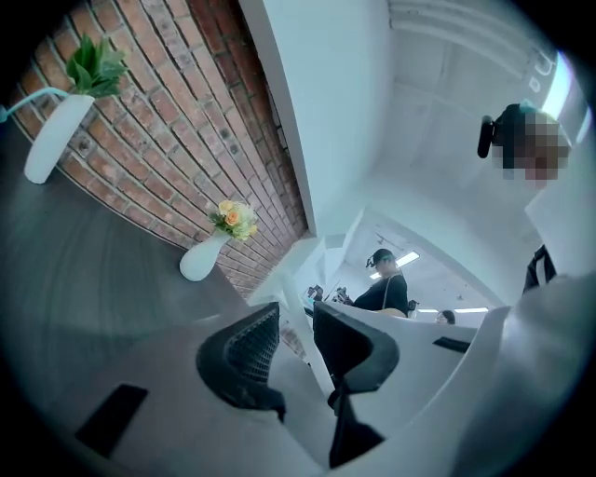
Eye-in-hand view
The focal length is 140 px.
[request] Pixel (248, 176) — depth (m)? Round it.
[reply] 0.61
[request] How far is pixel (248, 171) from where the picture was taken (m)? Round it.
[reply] 0.59
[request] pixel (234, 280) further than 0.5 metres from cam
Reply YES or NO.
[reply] YES
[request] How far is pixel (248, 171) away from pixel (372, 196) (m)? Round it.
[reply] 1.53
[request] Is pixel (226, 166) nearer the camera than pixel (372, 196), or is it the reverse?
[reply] pixel (226, 166)
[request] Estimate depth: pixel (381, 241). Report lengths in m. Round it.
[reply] 3.38
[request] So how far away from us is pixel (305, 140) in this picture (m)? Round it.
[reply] 0.56
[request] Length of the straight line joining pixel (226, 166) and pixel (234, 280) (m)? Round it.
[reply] 0.78
